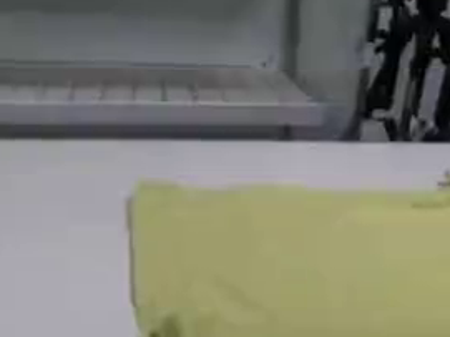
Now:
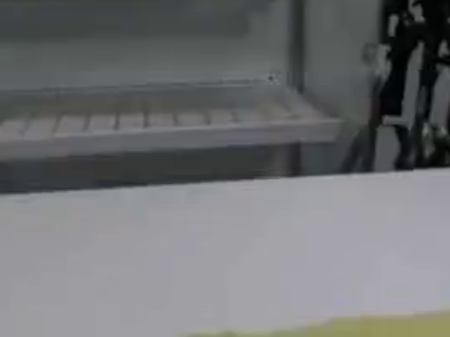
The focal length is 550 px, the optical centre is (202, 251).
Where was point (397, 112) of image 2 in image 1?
[387, 105]
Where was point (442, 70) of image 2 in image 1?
[432, 66]
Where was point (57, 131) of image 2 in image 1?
[43, 99]
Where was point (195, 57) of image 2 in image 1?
[188, 38]
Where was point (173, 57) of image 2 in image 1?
[167, 37]
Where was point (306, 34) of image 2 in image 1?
[300, 20]
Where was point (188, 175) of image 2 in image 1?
hidden
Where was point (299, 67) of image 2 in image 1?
[292, 54]
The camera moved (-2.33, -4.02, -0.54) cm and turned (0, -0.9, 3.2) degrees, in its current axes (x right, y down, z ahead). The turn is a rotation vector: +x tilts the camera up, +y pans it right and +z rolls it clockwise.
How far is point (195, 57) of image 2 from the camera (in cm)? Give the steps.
Match in image 1: (188, 38)
Lens distortion: small
Corrected for the turn = (188, 38) rotated by (0, 0.9, -3.2) degrees = (185, 39)
Parallax in y = 39 - 57 = -18 px
Pixels from centre = 39 - 251 = -212 px
Depth = (focal length × move down - pixels from centre × move ahead) / parallax = (550 × (-4.02) - (-212) × (-0.54)) / (-18) = (-2211 - 114.48) / (-18) = -2325.48 / (-18) = 129.2 cm
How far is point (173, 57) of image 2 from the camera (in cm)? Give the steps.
Match in image 1: (167, 37)
Lens distortion: small
Corrected for the turn = (167, 37) rotated by (0, 0.9, -3.2) degrees = (164, 39)
Parallax in y = 39 - 57 = -18 px
Pixels from centre = 39 - 251 = -212 px
Depth = (focal length × move down - pixels from centre × move ahead) / parallax = (550 × (-4.02) - (-212) × (-0.54)) / (-18) = (-2211 - 114.48) / (-18) = -2325.48 / (-18) = 129.2 cm
